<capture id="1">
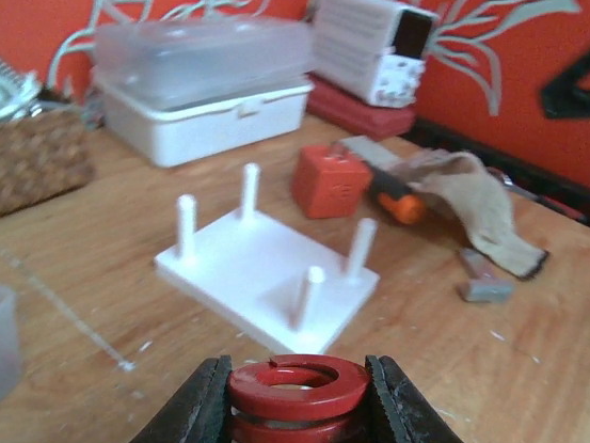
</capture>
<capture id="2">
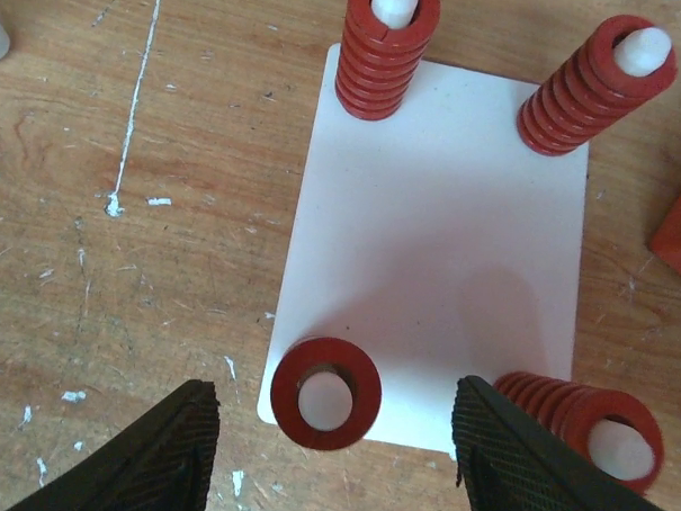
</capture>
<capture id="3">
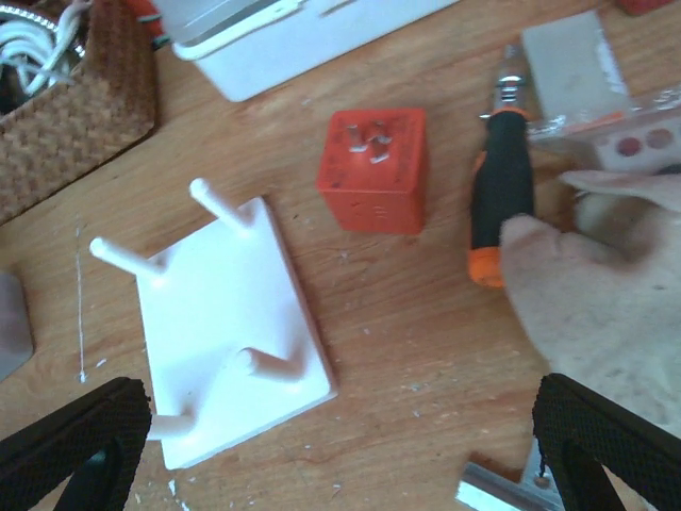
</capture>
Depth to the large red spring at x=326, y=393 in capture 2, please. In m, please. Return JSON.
{"estimate_m": 0.113}
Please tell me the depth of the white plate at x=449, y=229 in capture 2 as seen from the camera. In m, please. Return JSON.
{"estimate_m": 0.181}
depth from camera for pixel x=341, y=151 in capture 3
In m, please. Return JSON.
{"estimate_m": 0.252}
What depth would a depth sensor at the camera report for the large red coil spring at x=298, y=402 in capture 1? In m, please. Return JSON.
{"estimate_m": 0.073}
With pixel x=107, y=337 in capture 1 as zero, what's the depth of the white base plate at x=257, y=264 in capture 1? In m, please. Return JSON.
{"estimate_m": 0.066}
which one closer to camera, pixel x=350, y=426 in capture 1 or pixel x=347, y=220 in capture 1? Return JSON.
{"estimate": "pixel x=350, y=426 in capture 1"}
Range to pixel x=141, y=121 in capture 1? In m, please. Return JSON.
{"estimate_m": 0.472}
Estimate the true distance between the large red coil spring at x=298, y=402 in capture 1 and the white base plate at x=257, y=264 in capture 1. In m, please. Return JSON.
{"estimate_m": 0.291}
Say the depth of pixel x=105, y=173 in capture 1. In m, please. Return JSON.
{"estimate_m": 0.471}
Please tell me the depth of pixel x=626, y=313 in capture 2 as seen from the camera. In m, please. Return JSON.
{"estimate_m": 0.198}
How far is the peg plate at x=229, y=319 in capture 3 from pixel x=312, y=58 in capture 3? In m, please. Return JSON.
{"estimate_m": 0.237}
